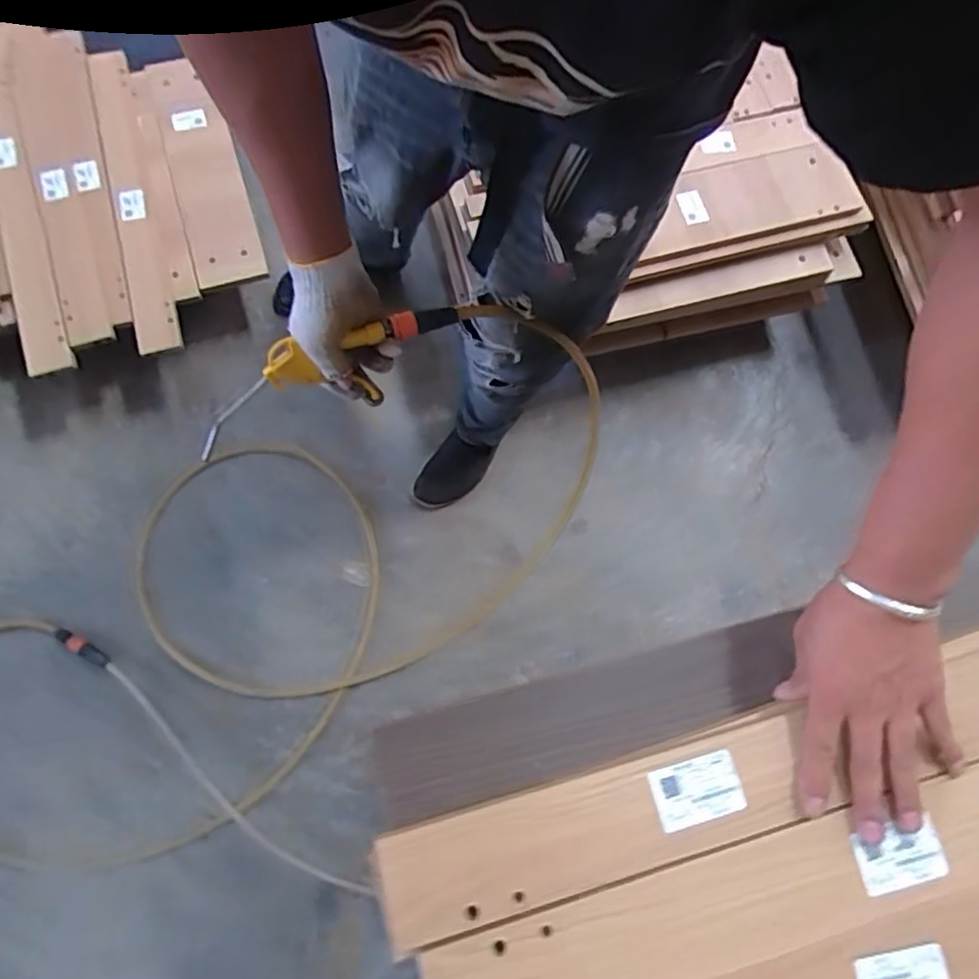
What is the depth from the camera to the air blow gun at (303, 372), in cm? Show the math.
Opposite edges: (202, 460), (457, 310)
Physical size across the line of sight: about 31.2 cm
Size in the image = sqrt((457 - 202)^2 + (460 - 310)^2) = 296 px
Focal length: about 640 px
Distance from the camera = focal length * physical size / size in the image = 640 * 31.2 / 296 = 67.5 cm
